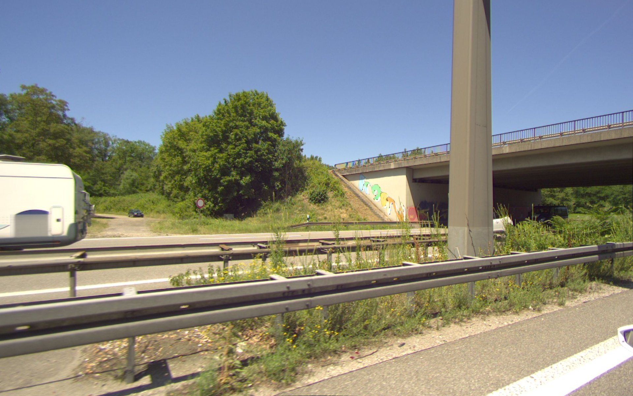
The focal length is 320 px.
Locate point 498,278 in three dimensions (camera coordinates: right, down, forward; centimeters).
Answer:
(325, 136, 588)

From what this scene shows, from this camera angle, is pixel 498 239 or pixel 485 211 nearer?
pixel 485 211

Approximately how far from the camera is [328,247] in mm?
6210

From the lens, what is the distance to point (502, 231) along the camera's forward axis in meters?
8.81

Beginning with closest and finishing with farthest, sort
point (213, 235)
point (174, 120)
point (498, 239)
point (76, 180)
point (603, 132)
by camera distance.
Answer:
point (498, 239), point (76, 180), point (213, 235), point (603, 132), point (174, 120)

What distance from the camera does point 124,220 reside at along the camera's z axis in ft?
33.7

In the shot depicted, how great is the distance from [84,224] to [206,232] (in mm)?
11410

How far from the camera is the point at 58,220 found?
30.9 ft

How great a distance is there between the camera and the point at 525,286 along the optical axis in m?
5.56

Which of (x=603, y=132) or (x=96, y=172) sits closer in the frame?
(x=96, y=172)

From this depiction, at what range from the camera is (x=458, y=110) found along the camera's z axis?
6514mm

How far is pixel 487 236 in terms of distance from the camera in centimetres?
677

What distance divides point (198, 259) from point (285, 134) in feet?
110

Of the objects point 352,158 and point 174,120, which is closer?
point 352,158

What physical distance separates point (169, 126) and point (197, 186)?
13324mm

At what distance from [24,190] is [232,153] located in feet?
85.2

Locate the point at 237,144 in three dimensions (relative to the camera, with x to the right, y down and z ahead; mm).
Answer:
(-8717, -5756, 34596)

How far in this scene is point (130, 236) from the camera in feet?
34.0

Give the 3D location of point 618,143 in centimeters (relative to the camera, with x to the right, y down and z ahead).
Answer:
(1961, -359, 2126)

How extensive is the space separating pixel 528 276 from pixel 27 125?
184ft

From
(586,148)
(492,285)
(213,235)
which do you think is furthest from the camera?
(586,148)

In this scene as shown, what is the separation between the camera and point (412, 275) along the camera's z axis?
397 centimetres

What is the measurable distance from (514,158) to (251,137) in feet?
84.0
